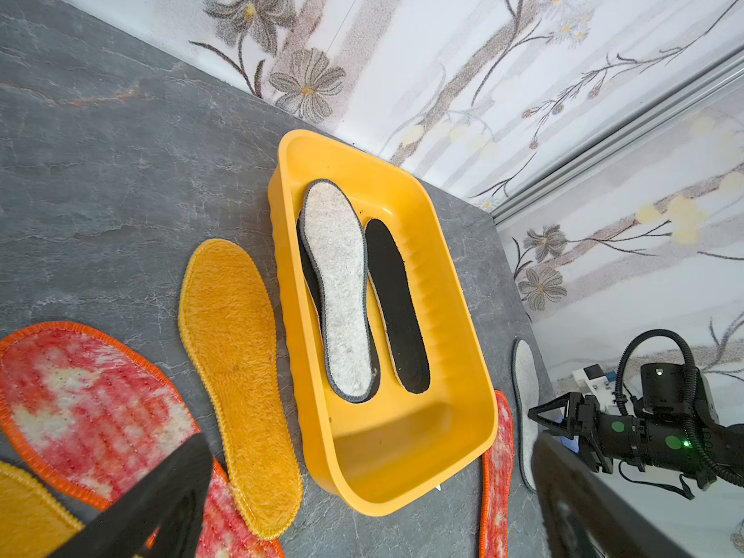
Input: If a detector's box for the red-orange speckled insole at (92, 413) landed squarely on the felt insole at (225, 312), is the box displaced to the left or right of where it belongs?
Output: Right.
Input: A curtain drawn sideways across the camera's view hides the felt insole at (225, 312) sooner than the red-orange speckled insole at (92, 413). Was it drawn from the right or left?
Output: Right.
